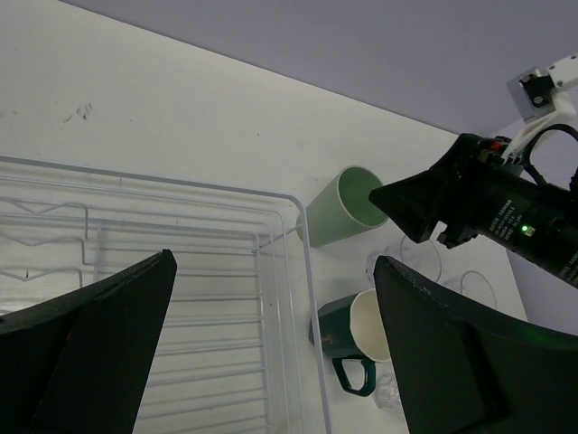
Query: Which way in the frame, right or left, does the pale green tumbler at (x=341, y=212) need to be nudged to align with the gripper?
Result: Left.
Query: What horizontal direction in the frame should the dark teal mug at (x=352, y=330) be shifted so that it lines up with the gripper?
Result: Left.
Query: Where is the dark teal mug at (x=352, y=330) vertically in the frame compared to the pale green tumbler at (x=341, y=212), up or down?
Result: Down.
